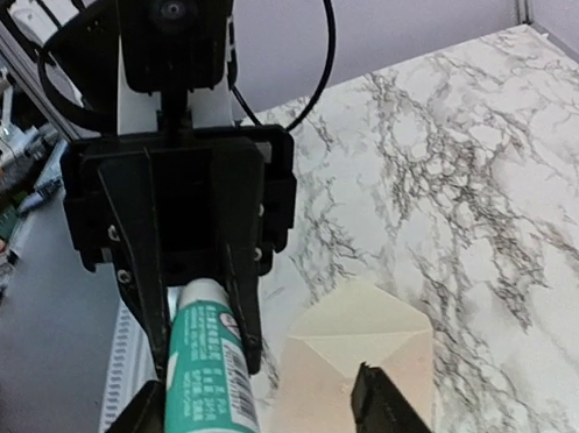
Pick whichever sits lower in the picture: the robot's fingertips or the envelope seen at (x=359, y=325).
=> The robot's fingertips.
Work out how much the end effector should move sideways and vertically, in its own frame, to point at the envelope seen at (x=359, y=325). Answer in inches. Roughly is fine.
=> Right 5 in, then down 8 in.
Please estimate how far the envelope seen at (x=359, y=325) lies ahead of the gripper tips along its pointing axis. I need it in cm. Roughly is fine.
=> 24 cm.
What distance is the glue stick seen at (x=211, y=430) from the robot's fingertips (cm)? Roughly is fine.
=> 3 cm.
